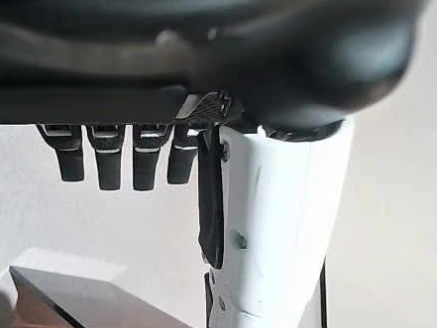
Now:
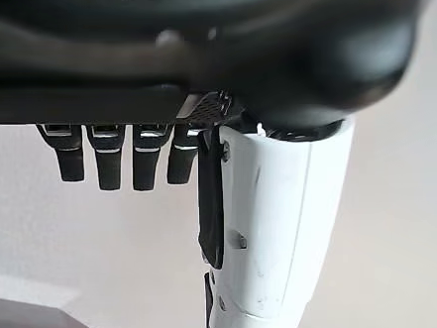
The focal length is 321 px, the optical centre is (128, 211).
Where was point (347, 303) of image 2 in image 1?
[406, 271]
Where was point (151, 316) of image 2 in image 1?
[196, 288]
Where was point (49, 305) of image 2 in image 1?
[99, 279]
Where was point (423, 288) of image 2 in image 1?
out of view
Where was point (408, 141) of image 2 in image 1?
out of view
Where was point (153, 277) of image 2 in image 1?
[196, 251]
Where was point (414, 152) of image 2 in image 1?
out of view
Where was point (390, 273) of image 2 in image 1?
out of view
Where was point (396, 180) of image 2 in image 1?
out of view
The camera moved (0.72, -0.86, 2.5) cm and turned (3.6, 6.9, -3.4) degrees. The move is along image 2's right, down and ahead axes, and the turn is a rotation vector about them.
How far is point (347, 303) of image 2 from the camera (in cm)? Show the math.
In image 1: (406, 271)
Lens distortion: small
With the camera's turn undone = (406, 271) rotated by (-3.6, -6.9, 3.4) degrees = (344, 300)
Disparity in x = 344 − 347 = -3 px, too small to triangulate
Estimated depth ≈ 135.2 cm
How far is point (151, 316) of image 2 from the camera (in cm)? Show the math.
In image 1: (196, 288)
Lens distortion: small
With the camera's turn undone = (196, 288) rotated by (-3.6, -6.9, 3.4) degrees = (152, 311)
Disparity in y = 311 − 316 = -5 px, too small to triangulate
Estimated depth ≈ 102.9 cm
